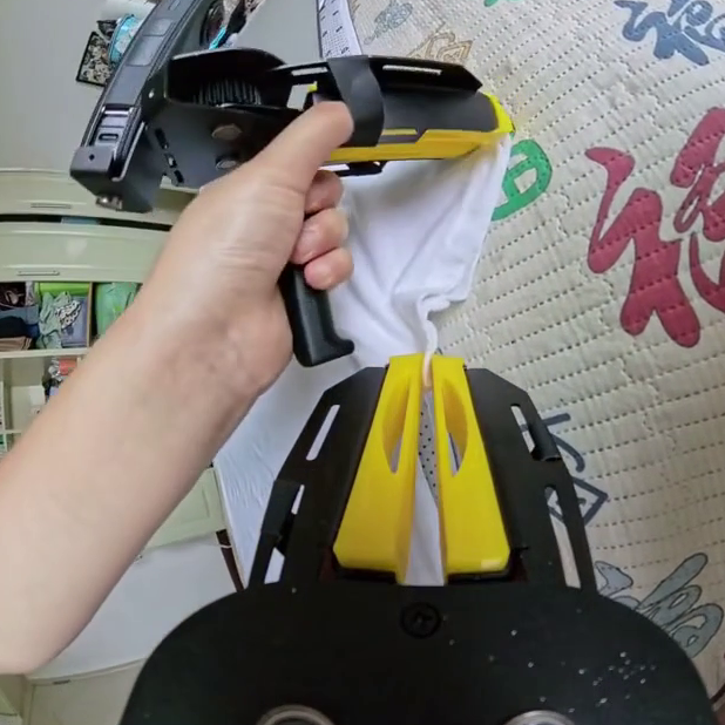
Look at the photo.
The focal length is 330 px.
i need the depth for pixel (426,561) 0.26 meters.
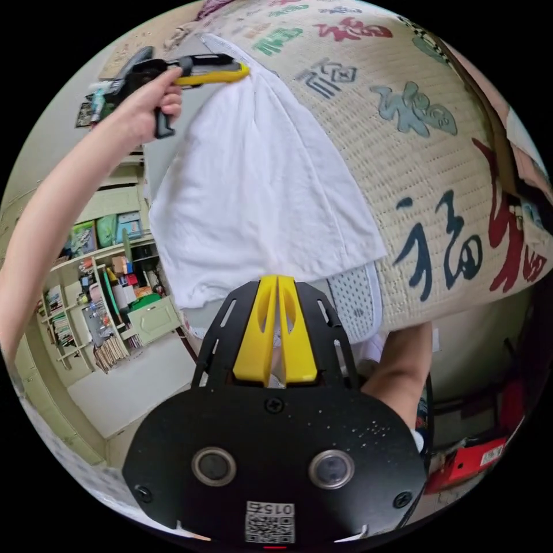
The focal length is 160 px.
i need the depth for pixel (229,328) 0.08 meters.
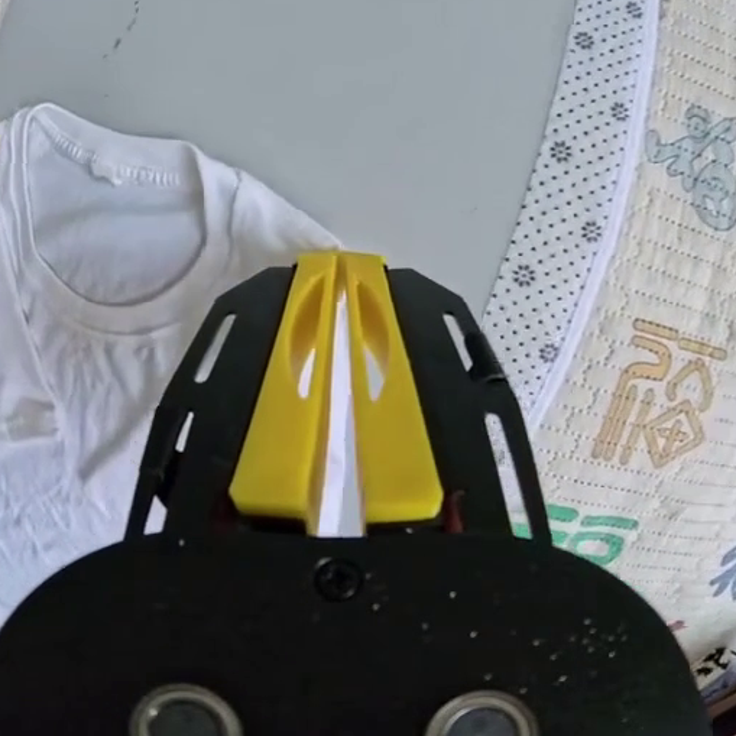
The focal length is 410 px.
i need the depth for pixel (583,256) 0.22 meters.
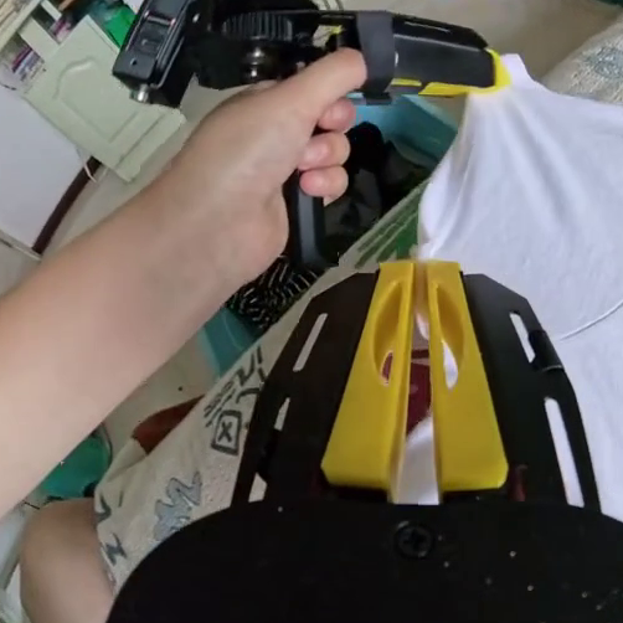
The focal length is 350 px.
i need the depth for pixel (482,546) 0.04 meters.
